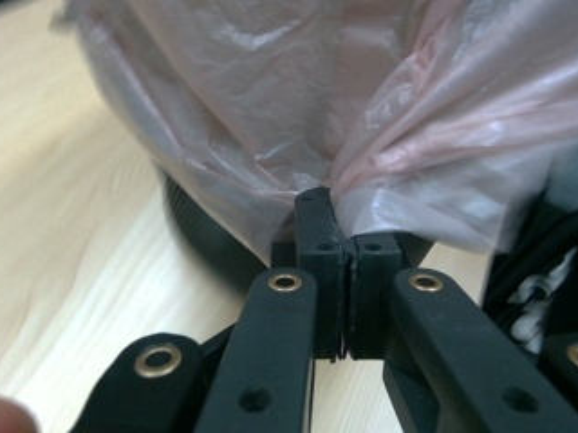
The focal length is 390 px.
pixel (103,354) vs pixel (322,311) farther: Pixel (103,354).
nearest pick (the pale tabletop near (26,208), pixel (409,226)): Pixel (409,226).
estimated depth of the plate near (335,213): No plate in view.
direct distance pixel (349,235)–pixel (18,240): 267 millimetres.
